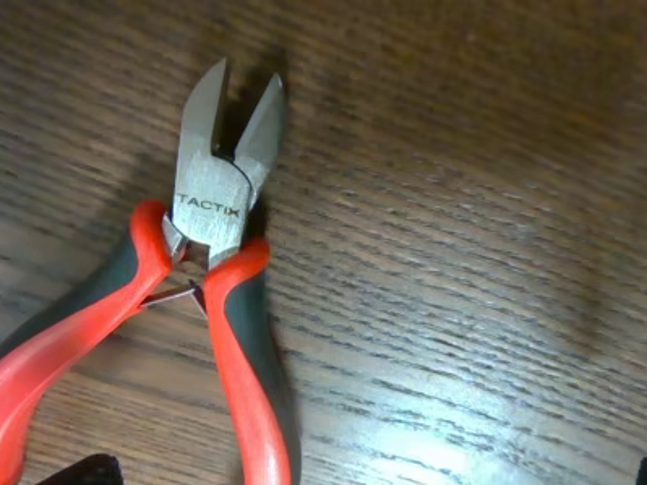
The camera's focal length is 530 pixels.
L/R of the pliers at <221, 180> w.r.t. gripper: Left
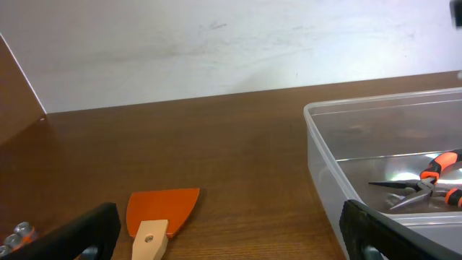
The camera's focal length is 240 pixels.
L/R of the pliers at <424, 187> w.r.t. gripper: Right
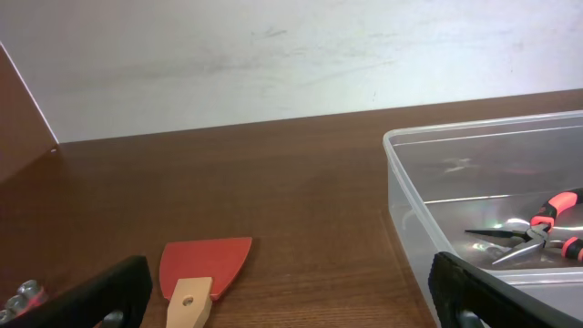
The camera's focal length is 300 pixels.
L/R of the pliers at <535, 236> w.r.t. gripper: Right
